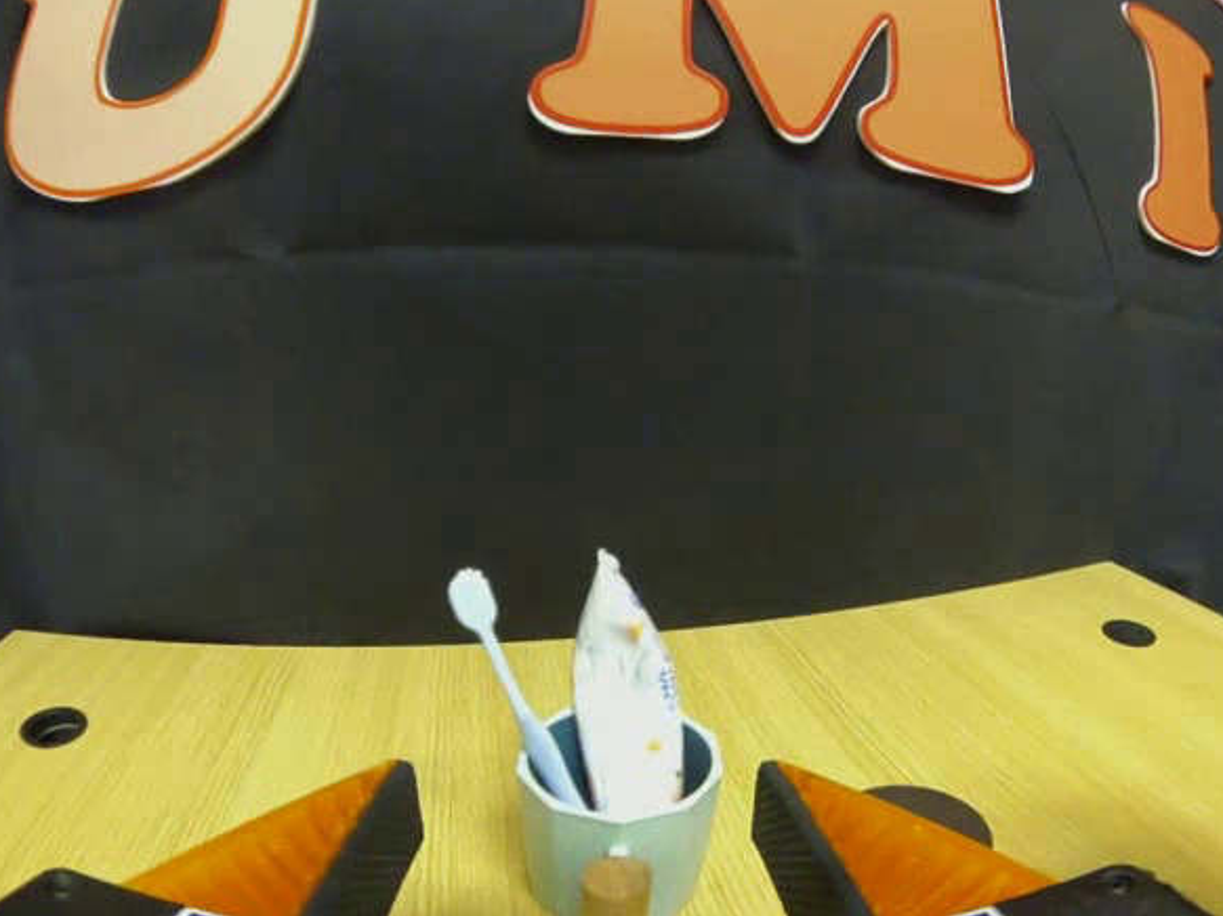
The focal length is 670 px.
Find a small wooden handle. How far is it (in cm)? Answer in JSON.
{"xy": [614, 914], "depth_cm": 17.4}
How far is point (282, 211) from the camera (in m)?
0.368
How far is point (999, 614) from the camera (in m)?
0.518
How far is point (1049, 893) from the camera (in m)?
0.062
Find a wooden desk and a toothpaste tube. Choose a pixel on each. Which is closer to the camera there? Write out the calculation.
Wooden desk: at (242, 717), depth ~ 40.7 cm
Toothpaste tube: at (625, 702), depth ~ 22.2 cm
Comparison: 22.2 < 40.7
Closer to the camera: toothpaste tube
